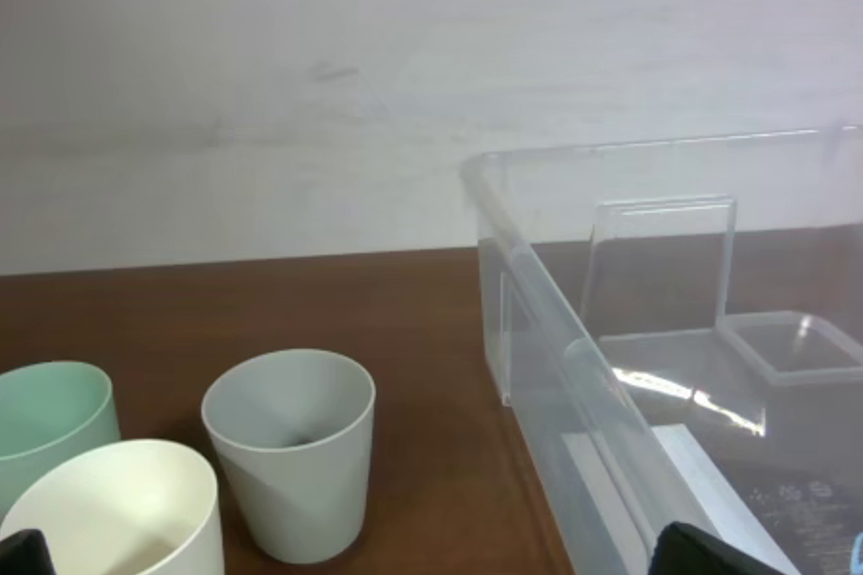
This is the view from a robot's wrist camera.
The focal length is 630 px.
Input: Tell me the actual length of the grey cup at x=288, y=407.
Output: It's about 3.9 in long.
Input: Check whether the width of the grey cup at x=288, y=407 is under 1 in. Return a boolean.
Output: false
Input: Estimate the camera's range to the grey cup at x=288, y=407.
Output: Close to 12.7 in.
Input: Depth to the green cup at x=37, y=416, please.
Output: Maybe 12.8 in.
